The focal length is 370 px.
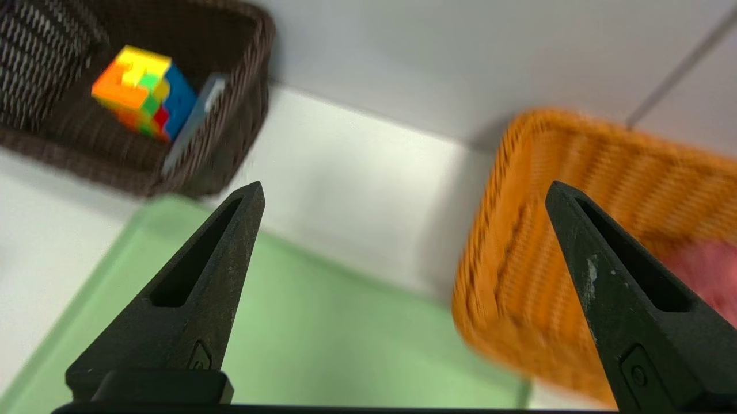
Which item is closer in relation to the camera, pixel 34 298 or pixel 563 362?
pixel 563 362

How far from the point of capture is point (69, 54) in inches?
16.84

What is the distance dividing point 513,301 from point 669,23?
215 mm

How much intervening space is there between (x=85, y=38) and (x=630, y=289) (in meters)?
0.570

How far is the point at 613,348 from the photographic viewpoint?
8.2cm

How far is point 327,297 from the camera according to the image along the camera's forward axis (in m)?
0.327

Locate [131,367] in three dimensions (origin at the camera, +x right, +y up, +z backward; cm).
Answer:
(-3.9, -2.6, -6.0)

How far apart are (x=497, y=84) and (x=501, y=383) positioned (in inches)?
9.49

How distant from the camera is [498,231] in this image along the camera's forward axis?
282 mm

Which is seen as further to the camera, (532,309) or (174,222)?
(174,222)

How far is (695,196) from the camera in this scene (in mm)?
291

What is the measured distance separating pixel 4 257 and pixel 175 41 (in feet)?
0.899

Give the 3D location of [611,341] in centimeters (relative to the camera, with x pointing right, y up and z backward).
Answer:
(5.3, -2.9, -8.2)

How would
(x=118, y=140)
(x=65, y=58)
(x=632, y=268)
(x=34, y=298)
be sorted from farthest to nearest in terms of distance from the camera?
(x=65, y=58) > (x=118, y=140) > (x=34, y=298) > (x=632, y=268)

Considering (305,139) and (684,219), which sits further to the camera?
(305,139)

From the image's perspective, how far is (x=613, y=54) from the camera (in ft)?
0.806

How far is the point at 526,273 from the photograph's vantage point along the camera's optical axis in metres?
0.318

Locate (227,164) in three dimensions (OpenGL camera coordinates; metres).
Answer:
(-0.137, 0.043, -0.353)

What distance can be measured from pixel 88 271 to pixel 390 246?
287mm

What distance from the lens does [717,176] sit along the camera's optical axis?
0.896 ft

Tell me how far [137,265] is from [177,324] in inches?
13.27

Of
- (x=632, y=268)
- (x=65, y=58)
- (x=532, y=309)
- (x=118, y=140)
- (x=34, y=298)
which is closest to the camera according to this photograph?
(x=632, y=268)

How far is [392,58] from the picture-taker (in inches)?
12.97
